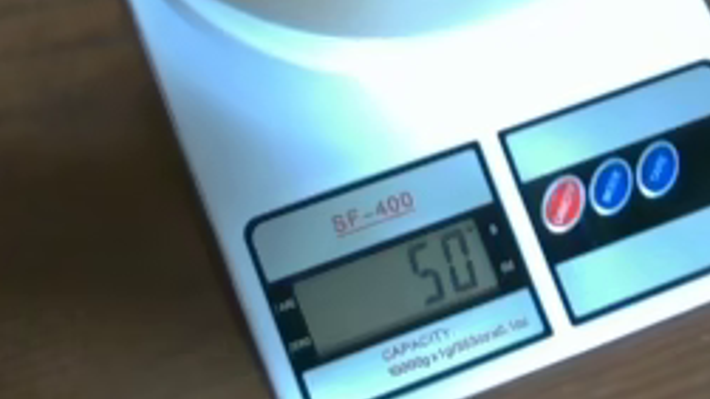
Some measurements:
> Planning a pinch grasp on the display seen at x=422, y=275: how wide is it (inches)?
Around 0.8 in
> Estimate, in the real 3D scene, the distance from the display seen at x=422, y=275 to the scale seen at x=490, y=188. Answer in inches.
Around 1.2 in
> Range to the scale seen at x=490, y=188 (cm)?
Around 24.4 cm
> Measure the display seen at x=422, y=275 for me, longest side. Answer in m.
Around 0.050 m
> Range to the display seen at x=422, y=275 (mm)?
Around 240 mm
